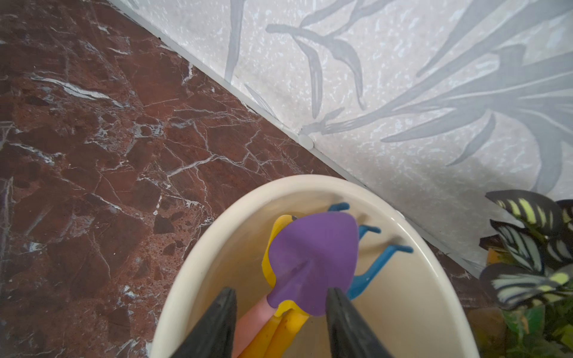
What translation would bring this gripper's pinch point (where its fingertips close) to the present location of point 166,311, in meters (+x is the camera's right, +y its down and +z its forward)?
(-0.058, 0.011, 0.006)

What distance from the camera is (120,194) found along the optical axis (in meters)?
0.277

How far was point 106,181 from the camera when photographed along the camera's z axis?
27.8cm

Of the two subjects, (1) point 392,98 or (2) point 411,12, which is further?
(1) point 392,98

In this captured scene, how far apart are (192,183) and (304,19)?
0.968ft

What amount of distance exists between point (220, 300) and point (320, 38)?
1.178 ft

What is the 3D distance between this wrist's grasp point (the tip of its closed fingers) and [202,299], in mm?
52

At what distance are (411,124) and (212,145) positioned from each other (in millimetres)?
342

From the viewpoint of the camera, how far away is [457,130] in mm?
314

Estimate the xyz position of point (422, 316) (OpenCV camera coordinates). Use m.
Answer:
(0.123, 0.110, 0.173)

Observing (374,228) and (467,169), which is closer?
(374,228)

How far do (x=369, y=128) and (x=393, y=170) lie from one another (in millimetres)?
103

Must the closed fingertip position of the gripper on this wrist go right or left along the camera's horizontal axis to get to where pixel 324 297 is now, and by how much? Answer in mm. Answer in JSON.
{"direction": "right", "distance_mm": 28}

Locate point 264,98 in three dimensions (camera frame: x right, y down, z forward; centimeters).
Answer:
(-3.4, -16.7, 44.4)

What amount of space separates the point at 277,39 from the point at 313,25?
6.9 cm

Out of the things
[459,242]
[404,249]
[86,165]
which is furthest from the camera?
[459,242]

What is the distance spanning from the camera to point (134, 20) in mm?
418

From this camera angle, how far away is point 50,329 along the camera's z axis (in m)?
0.206

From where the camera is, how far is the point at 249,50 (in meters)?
0.388

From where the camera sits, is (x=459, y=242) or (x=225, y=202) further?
(x=459, y=242)

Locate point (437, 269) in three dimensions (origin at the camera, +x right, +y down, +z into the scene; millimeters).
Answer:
(131, 70, 167)

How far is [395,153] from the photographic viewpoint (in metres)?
0.384

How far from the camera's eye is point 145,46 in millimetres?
399

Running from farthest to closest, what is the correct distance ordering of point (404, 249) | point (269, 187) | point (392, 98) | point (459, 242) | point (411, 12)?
point (459, 242), point (392, 98), point (411, 12), point (404, 249), point (269, 187)

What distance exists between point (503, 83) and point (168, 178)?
471mm

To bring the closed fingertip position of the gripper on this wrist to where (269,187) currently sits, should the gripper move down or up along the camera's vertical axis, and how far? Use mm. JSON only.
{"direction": "up", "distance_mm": 46}

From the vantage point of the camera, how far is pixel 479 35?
238 mm
